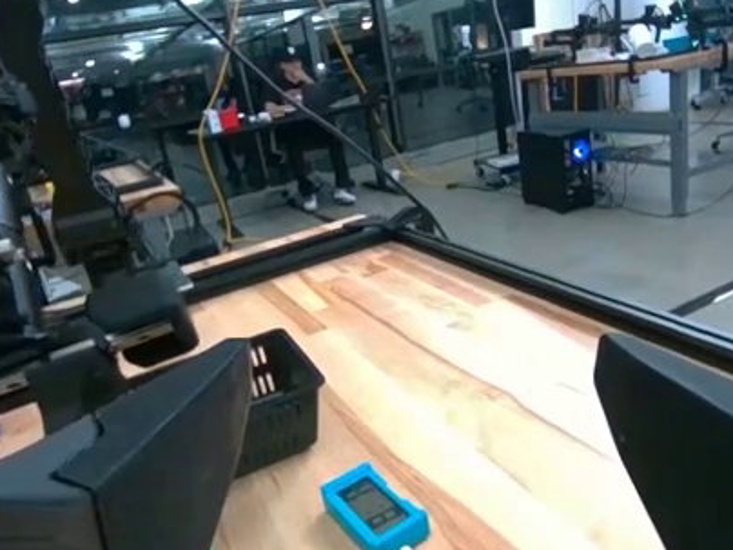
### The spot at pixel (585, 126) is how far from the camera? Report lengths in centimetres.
341.4cm

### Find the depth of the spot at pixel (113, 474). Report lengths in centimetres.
6.3cm

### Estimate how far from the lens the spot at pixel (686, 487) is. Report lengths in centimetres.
8.1cm

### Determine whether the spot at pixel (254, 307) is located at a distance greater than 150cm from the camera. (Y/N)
N

